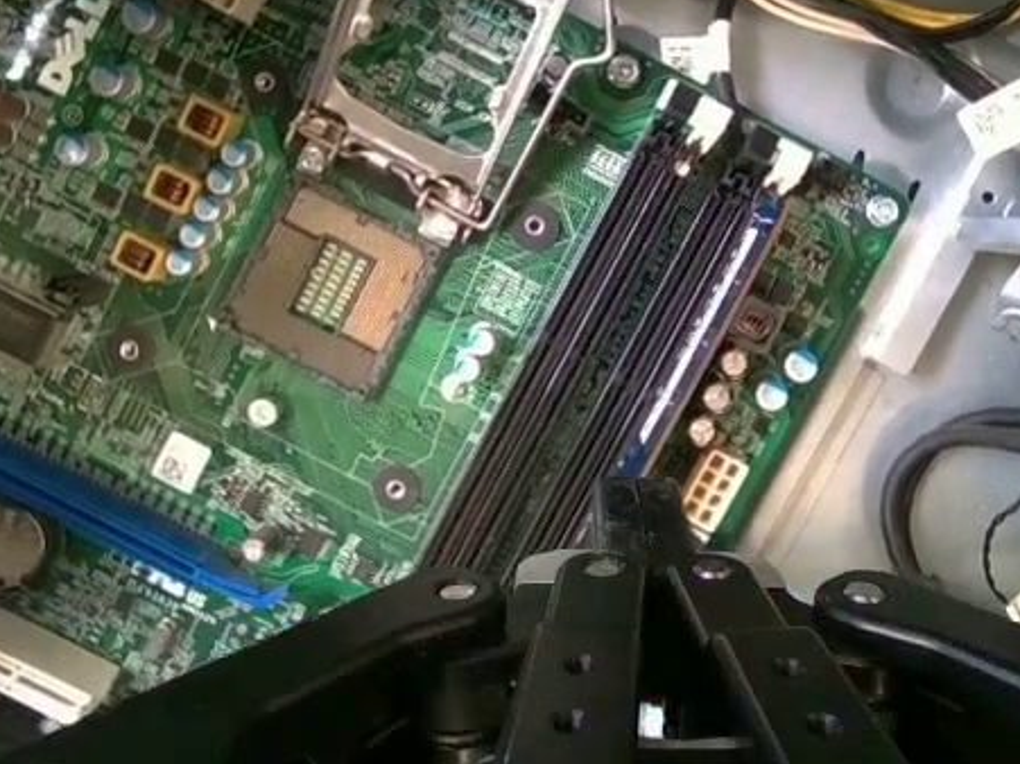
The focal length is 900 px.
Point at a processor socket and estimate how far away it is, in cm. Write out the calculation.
Position in the image: (335, 272)
Opposite edges: (258, 249), (406, 326)
Apparent span = √((406 - 258)² + (326 - 249)²) = 167 px
True span ≈ 4.1 cm
Distance = focal length · true span / apparent span = 900 · 4.1 / 167 = 22.1 cm
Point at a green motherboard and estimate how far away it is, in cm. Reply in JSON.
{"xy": [78, 170], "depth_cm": 22.0}
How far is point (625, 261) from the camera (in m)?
0.216
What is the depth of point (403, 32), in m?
0.217
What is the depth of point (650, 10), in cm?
22.8
